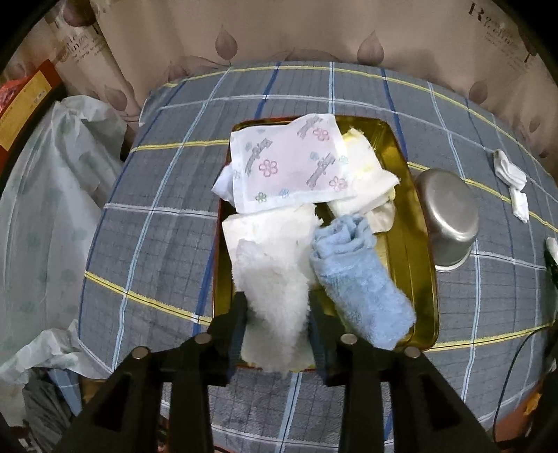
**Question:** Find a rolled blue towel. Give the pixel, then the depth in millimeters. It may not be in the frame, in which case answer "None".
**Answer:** (356, 279), 142 mm

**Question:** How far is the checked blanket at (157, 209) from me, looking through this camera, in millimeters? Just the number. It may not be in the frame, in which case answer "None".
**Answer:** 240

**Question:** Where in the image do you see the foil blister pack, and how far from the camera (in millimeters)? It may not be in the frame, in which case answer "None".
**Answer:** None

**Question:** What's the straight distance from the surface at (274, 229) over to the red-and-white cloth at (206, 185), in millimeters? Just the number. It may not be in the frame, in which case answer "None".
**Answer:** None

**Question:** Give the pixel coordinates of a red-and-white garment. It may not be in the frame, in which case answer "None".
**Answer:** None

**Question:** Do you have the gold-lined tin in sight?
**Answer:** Yep.

